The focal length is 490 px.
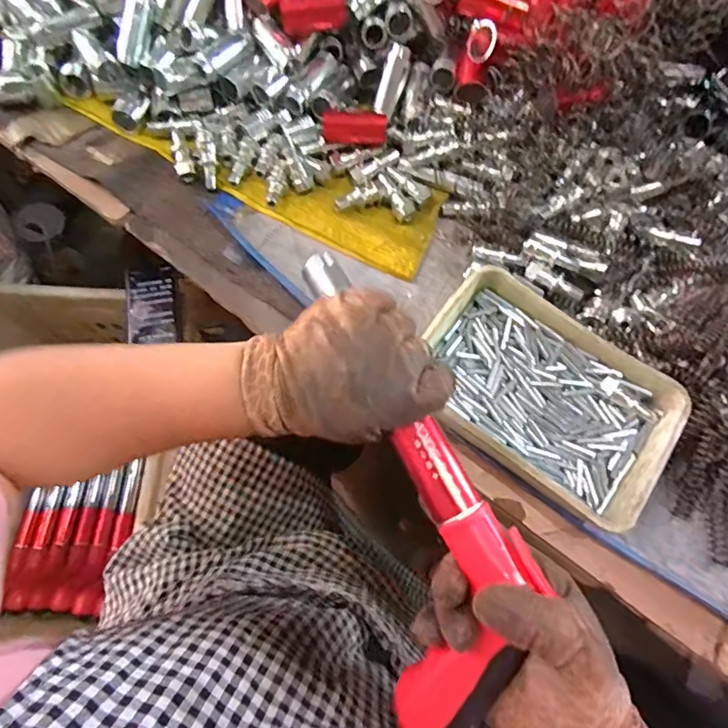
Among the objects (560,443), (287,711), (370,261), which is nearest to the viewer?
(287,711)

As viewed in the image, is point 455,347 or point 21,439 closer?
point 21,439

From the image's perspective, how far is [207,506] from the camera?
0.503m

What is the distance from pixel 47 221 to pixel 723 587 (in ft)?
3.700

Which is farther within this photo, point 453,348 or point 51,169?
point 51,169

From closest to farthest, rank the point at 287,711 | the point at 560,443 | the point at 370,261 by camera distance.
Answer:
the point at 287,711 < the point at 560,443 < the point at 370,261

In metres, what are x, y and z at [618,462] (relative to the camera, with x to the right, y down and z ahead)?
(0.205, 0.079, 0.403)

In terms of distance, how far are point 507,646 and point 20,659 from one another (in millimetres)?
228

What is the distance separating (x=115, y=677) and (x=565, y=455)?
33.8cm

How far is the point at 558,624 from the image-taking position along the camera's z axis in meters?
0.238

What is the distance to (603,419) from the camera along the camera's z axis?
42.0 cm

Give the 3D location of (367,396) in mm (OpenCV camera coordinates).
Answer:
(2, 17, 262)

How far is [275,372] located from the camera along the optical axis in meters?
0.294

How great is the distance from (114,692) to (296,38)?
1.796 feet

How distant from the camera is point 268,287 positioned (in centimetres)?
44.0

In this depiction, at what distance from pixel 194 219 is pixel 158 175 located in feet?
0.205

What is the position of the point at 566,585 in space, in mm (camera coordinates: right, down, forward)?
(112, 122, 278)

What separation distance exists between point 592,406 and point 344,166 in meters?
0.325

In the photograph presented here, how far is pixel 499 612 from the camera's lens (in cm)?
23.9

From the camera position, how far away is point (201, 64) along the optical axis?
44.9cm

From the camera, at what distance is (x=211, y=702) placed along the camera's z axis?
9.05 inches

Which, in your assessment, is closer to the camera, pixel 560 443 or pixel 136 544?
pixel 560 443

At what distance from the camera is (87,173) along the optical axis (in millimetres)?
465
